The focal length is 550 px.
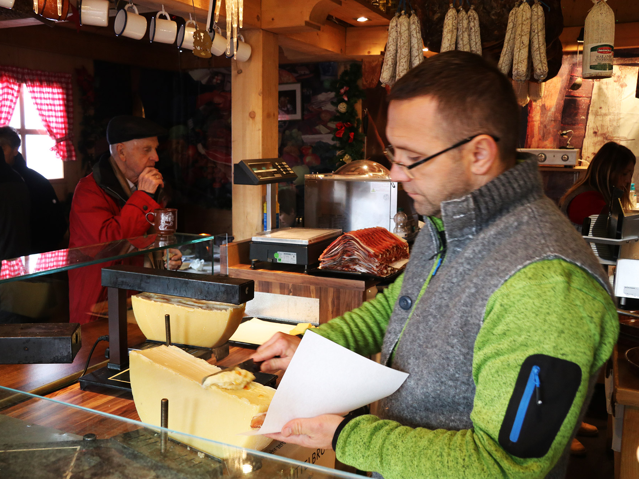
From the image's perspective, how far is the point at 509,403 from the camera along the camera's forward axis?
88 centimetres

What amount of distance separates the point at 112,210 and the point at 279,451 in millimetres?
2259

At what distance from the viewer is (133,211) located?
2.98 meters

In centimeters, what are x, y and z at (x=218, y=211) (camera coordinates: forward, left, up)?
(611, 113, 31)

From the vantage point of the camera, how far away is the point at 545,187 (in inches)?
257

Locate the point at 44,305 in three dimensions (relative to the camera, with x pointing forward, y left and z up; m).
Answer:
(1.69, 0.85, -0.21)

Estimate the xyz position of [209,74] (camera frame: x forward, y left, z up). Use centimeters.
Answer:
(588, 118, 176)

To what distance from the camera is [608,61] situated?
3.34 m

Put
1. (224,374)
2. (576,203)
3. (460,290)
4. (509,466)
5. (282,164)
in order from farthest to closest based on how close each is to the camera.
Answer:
1. (576,203)
2. (282,164)
3. (224,374)
4. (460,290)
5. (509,466)

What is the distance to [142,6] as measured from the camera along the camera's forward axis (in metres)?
3.54

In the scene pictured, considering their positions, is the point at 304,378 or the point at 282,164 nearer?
the point at 304,378

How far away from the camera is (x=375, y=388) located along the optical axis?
1.14m

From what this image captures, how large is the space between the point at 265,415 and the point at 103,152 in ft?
14.5

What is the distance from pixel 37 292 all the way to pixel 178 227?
4730 millimetres

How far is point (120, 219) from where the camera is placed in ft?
9.82

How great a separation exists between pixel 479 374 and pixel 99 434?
681mm

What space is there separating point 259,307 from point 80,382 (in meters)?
1.64

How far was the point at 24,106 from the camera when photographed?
441 centimetres

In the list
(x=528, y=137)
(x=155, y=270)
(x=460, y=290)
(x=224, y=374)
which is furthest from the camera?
(x=528, y=137)

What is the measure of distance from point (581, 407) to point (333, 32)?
16.4 ft

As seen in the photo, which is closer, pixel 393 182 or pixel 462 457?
pixel 462 457

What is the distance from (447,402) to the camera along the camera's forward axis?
1.07m
